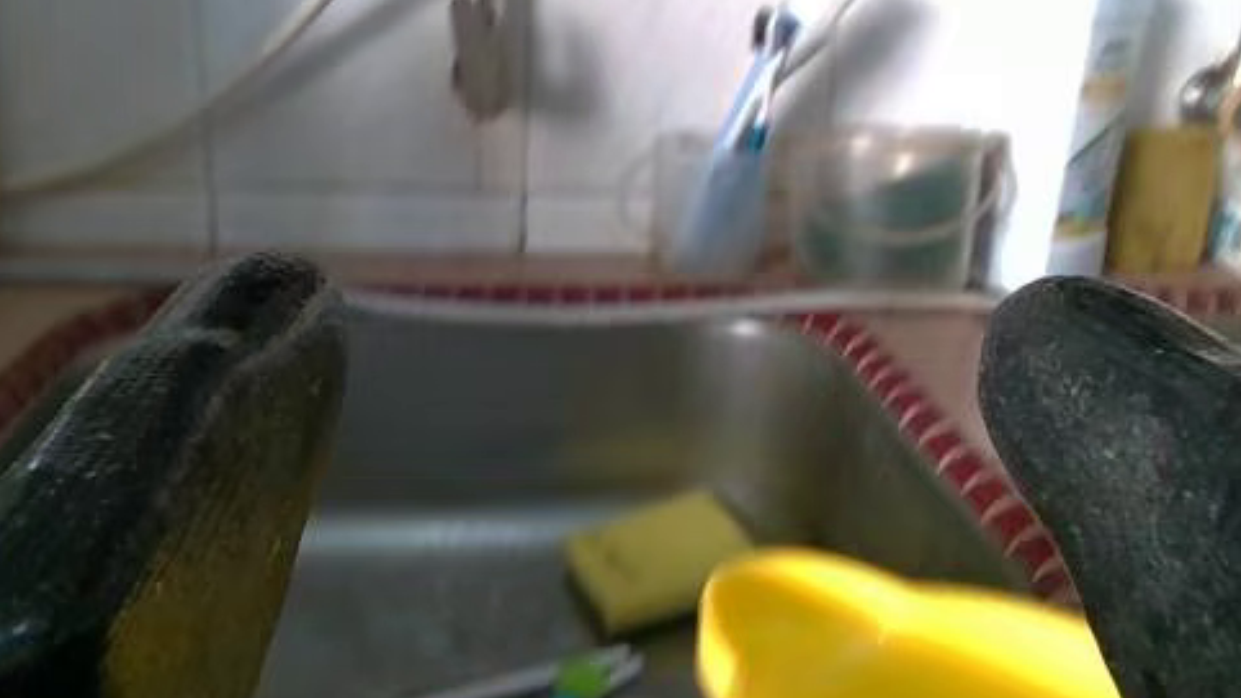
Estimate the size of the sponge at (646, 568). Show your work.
Actual size ≈ 9.7 cm
Edge pixels: (583, 592), (743, 533)
Apparent size = √((743 − 583)² + (592 − 533)²) = 171 px
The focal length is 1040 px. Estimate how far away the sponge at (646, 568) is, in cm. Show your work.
Distance = focal length × actual size / apparent size = 1040 × 9.7 / 171 = 59.0 cm
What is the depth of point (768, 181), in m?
0.60
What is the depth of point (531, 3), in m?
0.62
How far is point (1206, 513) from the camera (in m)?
0.07
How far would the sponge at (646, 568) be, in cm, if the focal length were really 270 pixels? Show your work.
Distance = focal length × actual size / apparent size = 270 × 9.7 / 171 = 15.3 cm
